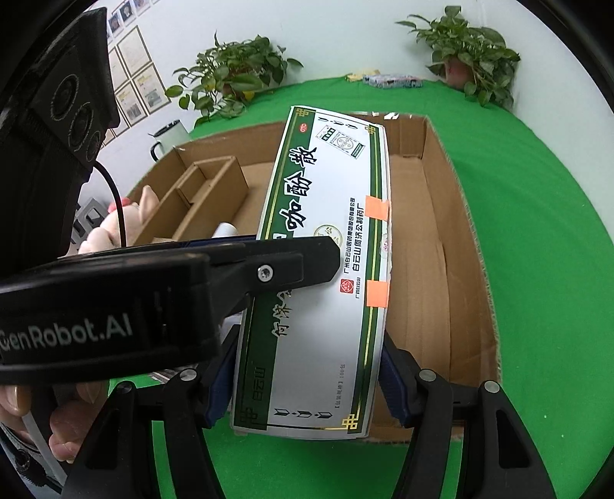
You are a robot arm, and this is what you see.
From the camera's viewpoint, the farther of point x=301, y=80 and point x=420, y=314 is point x=301, y=80.
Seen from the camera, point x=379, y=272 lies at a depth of 11 cm.
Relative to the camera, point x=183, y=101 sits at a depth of 71 cm.
